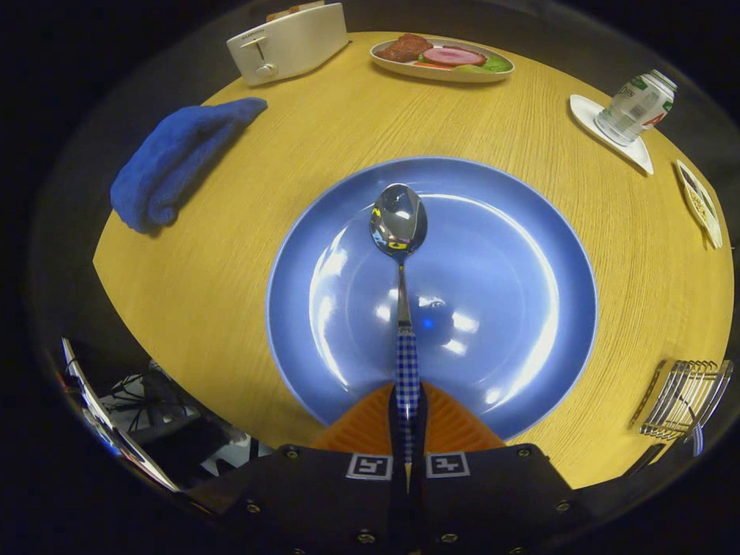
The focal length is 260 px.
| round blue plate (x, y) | (529, 254) |
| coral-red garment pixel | Not visible |
